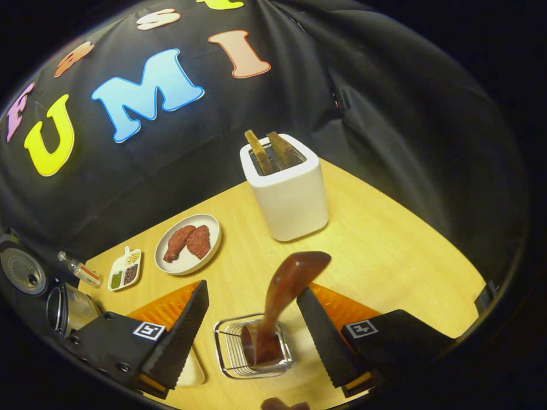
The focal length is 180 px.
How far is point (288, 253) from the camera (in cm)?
33.6
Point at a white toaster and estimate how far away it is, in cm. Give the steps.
Location: (289, 192)
Edge pixels: (255, 197), (322, 174)
Size in pixels = √((322 − 255)² + (197 − 174)²) = 71 px
Physical size ≈ 11.3 cm
Depth = focal length × physical size ÷ size in pixels = 180 × 11.3 ÷ 71 = 28.6 cm
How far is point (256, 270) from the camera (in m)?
0.333
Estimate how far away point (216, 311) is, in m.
0.284
